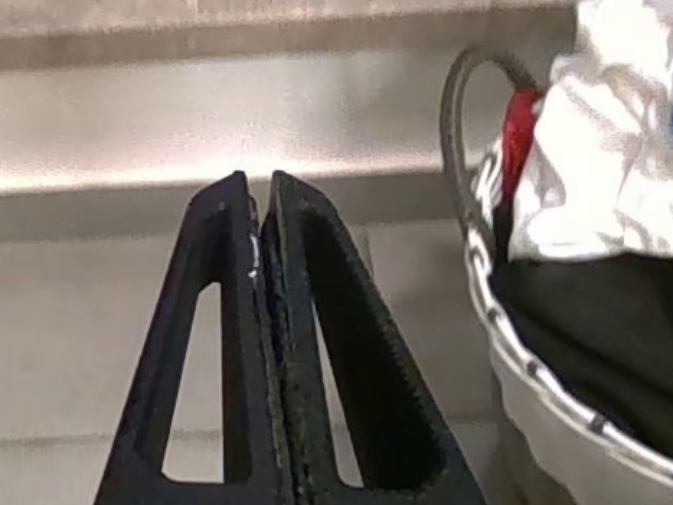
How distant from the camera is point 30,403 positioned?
0.842m

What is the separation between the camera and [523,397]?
21.08 inches

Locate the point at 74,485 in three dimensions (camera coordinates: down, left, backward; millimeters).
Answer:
(204, 230, -794)

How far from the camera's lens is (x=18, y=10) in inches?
30.63

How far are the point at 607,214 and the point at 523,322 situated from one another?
78 millimetres

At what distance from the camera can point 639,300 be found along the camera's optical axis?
538mm

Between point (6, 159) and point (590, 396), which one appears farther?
point (6, 159)

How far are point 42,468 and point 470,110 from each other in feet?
1.701

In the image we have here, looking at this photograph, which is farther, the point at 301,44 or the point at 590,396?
the point at 301,44

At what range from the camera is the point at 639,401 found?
523 millimetres

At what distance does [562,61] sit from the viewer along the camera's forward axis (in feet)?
1.970

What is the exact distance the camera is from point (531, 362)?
0.518 metres

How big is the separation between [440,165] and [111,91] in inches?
13.19

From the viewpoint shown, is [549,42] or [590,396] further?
[549,42]

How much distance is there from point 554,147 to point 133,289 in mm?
498

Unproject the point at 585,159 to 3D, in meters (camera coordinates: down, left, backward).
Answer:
(-0.054, -0.139, -0.566)

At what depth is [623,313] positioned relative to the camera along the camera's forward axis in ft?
1.755

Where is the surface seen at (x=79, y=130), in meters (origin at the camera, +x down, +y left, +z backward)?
(-0.119, 0.250, -0.880)

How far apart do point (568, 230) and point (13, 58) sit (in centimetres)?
48.8

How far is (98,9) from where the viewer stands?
2.579 feet

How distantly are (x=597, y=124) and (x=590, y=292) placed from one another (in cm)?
9.9
